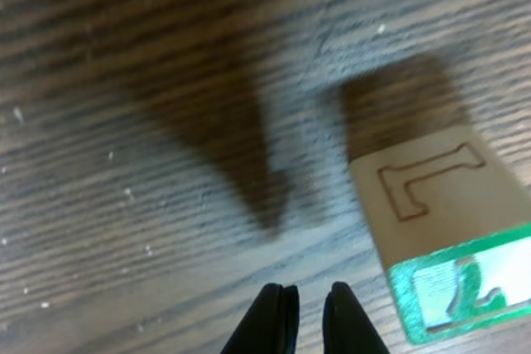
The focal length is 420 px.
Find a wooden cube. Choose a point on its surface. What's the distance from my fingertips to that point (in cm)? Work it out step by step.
Where the fingertips would meet: pixel (290, 307), depth: about 9.5 cm
Wooden cube: pixel (462, 226), depth: about 7.2 cm
Ahead = object depth - fingertip depth = 7.2 - 9.5 = -2.3 cm
Right of the fingertips: about 3.0 cm
Down from the fingertips: about -2.2 cm
Distance = sqrt(ahead^2 + right^2 + down^2) = sqrt((-2.3)^2 + 3.0^2 + (-2.2)^2) = 4.4 cm
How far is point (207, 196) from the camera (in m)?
0.10
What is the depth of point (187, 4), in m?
0.07
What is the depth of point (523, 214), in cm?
7.0
